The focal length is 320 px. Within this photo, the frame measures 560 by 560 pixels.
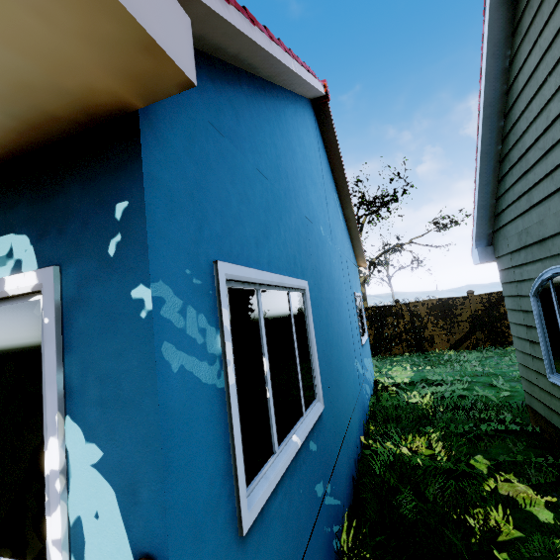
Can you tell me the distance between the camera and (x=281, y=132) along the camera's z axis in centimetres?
363

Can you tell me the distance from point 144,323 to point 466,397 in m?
8.15

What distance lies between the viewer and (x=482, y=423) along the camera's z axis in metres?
6.27

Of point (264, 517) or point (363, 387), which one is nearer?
point (264, 517)

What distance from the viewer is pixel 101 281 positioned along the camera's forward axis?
136 centimetres

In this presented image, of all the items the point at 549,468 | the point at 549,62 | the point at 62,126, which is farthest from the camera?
the point at 549,468

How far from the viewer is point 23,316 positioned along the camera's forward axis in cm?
155

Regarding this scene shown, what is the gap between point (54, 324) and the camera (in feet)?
4.59

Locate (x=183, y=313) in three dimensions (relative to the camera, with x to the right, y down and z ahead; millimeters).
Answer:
(-438, 149, 1449)

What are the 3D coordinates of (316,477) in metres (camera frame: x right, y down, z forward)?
(0.33, 1.81, 2.94)

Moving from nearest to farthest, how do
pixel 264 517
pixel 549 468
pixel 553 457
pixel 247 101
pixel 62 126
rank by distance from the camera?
pixel 62 126 → pixel 264 517 → pixel 247 101 → pixel 549 468 → pixel 553 457

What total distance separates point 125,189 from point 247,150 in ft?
4.57

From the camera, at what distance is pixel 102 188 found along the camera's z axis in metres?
1.40

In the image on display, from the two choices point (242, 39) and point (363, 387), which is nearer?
point (242, 39)

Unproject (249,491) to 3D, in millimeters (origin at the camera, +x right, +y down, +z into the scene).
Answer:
(-167, 1173, 1791)

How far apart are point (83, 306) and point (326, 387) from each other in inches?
122

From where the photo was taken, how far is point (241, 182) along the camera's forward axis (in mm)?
2311

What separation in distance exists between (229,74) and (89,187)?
156 cm

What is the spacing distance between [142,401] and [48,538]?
0.77 metres

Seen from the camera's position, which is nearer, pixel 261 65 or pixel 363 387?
pixel 261 65

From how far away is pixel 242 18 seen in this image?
1.93 meters

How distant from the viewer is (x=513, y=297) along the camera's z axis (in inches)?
222

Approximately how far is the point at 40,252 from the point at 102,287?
43cm
